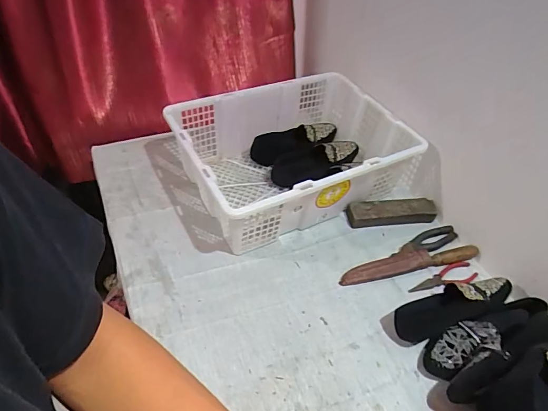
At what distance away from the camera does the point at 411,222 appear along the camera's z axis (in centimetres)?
86.3

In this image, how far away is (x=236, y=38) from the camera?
1.080 meters

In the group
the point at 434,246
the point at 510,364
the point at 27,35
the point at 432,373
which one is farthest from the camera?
the point at 27,35

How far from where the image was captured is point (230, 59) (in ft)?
3.533

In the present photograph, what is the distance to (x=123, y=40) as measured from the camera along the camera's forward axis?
105.9 centimetres

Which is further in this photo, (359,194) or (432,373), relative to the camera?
(359,194)

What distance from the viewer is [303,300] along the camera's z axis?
729 mm

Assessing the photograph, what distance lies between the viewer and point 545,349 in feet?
1.844

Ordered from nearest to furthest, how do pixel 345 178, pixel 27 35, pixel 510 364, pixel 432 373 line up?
pixel 510 364, pixel 432 373, pixel 345 178, pixel 27 35

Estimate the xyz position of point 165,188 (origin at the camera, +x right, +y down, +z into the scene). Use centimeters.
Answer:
(-25.2, -3.9, 91.0)

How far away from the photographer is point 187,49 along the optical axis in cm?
109.5

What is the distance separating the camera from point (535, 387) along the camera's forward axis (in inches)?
18.38

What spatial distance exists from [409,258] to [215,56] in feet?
2.350

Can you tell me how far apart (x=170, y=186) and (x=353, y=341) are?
0.524 metres

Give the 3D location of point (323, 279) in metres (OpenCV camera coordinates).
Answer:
(0.097, 0.145, 0.767)

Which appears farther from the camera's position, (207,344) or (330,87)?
(330,87)

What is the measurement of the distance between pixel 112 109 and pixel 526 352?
110.0 cm

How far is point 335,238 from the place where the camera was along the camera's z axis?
0.838m

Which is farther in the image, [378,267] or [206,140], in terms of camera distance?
[206,140]

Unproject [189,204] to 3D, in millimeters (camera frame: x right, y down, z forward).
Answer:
(-189, -2, 873)

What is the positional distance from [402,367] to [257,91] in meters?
0.656

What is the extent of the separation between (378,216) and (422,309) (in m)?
0.227

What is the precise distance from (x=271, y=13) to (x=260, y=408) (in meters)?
0.972
